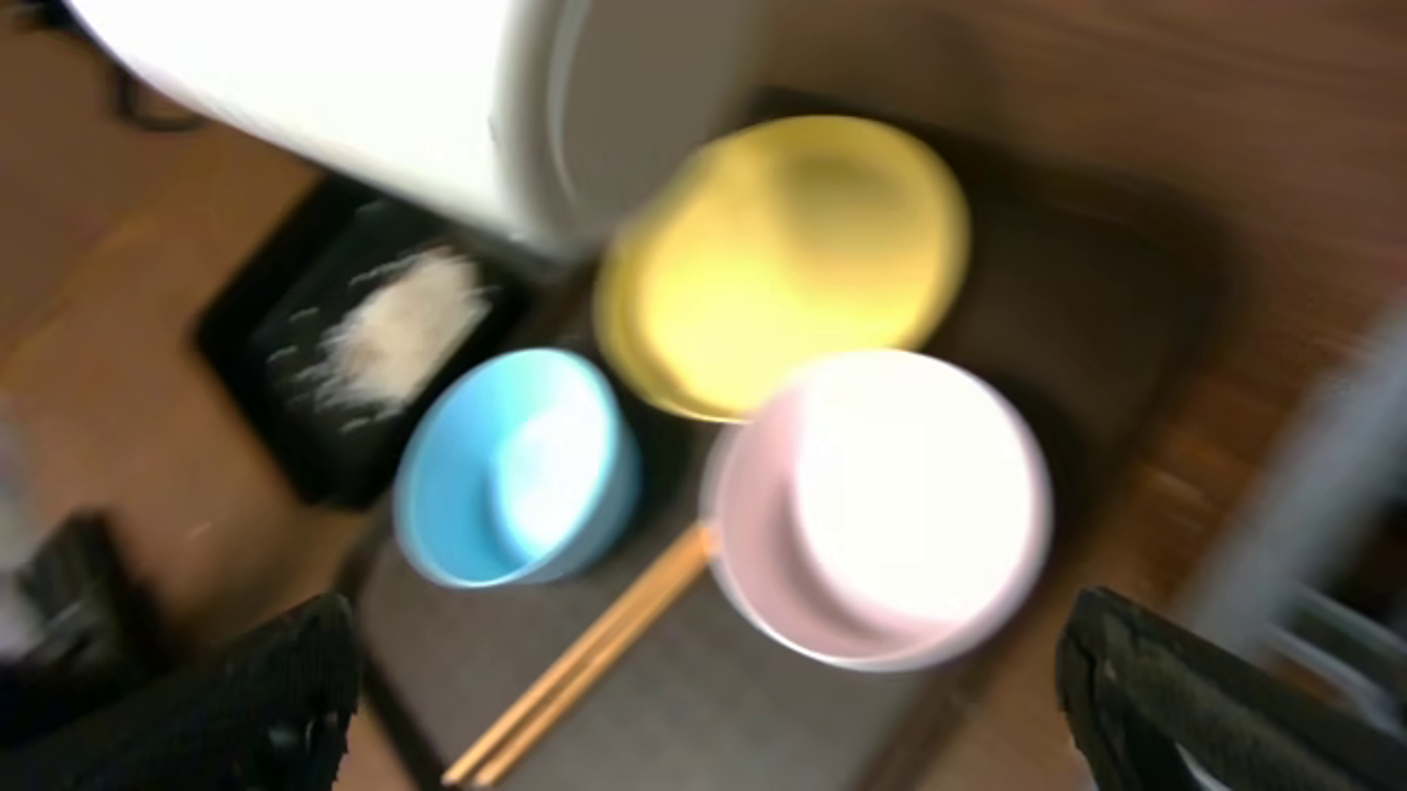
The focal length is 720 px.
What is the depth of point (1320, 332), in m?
0.265
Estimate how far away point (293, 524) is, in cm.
45.3
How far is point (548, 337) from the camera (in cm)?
43.1
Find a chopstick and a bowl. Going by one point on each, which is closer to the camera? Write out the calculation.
Chopstick: pixel (535, 712), depth ≈ 32.7 cm
Bowl: pixel (519, 464), depth ≈ 39.4 cm
Compare the depths: 32.7 < 39.4
Closer: chopstick
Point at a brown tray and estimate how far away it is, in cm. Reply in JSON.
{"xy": [1078, 326], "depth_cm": 30.3}
